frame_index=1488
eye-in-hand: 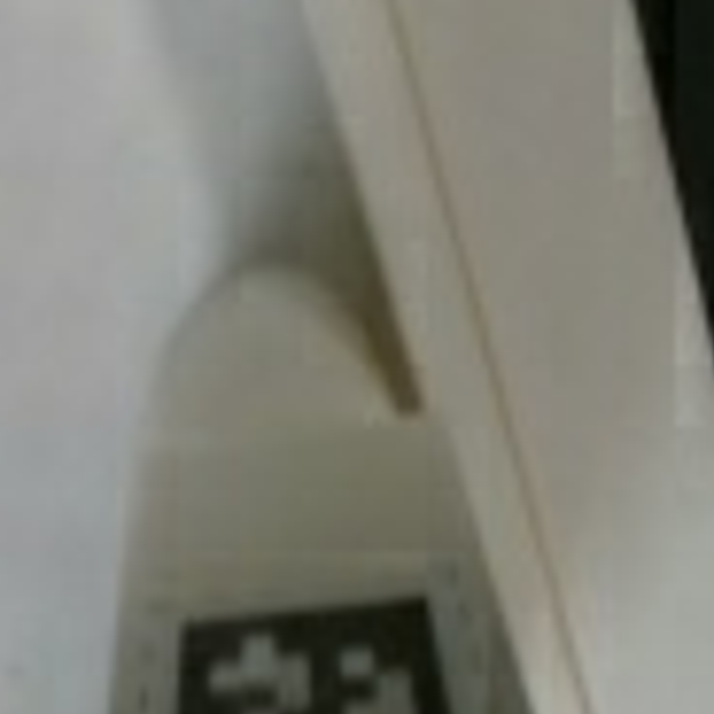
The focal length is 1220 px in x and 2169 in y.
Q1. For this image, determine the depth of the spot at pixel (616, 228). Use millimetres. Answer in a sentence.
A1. The z-distance from the camera to the spot at pixel (616, 228) is 128 millimetres.

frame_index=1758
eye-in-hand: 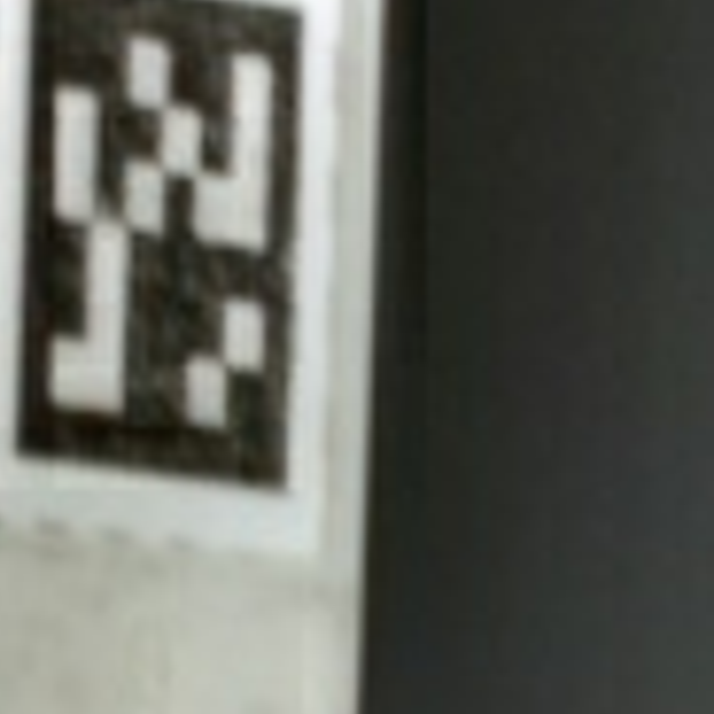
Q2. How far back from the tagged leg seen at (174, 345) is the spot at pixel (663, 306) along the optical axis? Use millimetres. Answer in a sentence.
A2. How much farther the spot at pixel (663, 306) is than the tagged leg seen at (174, 345) from the camera: 37 millimetres.

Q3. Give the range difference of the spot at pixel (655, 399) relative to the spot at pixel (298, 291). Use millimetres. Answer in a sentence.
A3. The spot at pixel (655, 399) sits deeper in the scene than the spot at pixel (298, 291), by 35 millimetres.

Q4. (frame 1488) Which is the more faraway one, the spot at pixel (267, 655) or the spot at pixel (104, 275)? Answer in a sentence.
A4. Between the spot at pixel (104, 275) and the spot at pixel (267, 655), the one that lies farther from the camera is the spot at pixel (104, 275).

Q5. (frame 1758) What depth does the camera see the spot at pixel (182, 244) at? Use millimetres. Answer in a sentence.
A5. Relative to the camera, the spot at pixel (182, 244) sits at a depth of 88 millimetres.

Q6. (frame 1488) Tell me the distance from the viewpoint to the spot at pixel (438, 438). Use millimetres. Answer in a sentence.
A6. The distance from the camera to the spot at pixel (438, 438) is 103 millimetres.

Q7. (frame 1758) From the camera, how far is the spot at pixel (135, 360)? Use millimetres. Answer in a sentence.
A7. Measured from the camera, the spot at pixel (135, 360) is 87 millimetres away.

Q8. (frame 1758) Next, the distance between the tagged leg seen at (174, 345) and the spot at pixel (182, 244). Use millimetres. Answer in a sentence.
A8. The distance from the tagged leg seen at (174, 345) to the spot at pixel (182, 244) is 4 millimetres.

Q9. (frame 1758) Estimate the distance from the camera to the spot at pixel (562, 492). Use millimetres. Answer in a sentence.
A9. The range from the camera to the spot at pixel (562, 492) is 122 millimetres.

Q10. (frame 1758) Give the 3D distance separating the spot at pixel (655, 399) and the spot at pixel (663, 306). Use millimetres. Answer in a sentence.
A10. Between the spot at pixel (655, 399) and the spot at pixel (663, 306), the distance is 5 millimetres.

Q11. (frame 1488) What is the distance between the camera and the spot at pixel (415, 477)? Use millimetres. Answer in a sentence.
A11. The z-distance from the camera to the spot at pixel (415, 477) is 100 millimetres.

